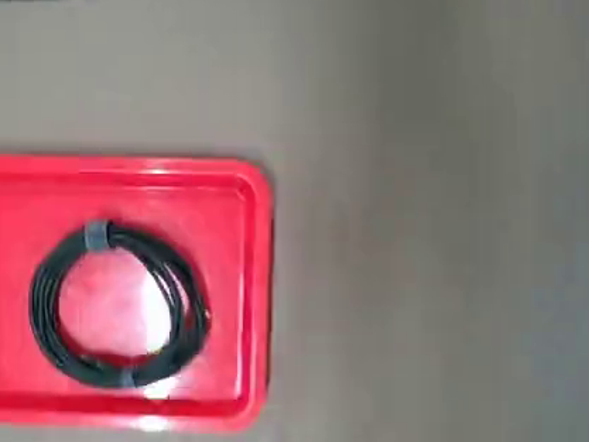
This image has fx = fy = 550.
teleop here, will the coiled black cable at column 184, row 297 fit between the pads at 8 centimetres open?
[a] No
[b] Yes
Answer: [a]
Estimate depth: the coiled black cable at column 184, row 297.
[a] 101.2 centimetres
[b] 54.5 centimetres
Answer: [b]
